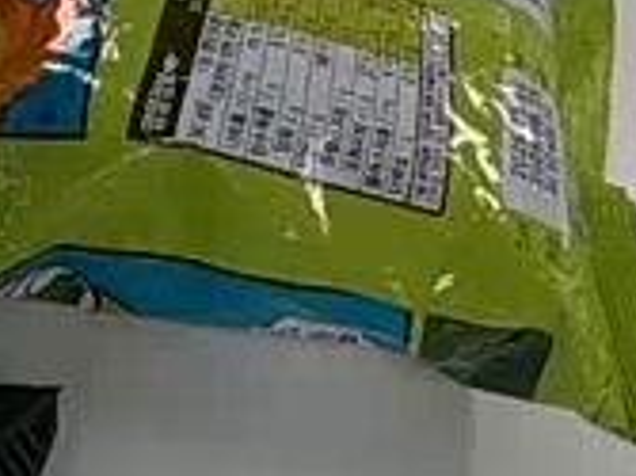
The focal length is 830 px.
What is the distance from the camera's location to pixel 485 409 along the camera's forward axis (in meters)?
0.216

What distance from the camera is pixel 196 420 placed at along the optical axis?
0.194m

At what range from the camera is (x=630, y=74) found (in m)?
0.305

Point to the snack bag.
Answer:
(302, 177)

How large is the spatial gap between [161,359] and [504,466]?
8.9cm

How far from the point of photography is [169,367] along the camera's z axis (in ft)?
0.649

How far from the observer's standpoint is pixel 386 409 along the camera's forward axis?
0.209 metres

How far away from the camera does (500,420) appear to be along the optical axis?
21.7 centimetres

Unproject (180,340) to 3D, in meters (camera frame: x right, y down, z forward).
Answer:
(-0.032, 0.024, 0.202)

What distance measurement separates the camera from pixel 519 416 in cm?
21.9

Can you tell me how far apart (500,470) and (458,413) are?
0.056 feet

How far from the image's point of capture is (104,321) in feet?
0.651

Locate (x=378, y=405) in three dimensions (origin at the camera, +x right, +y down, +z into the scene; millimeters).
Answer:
(15, 41, 209)
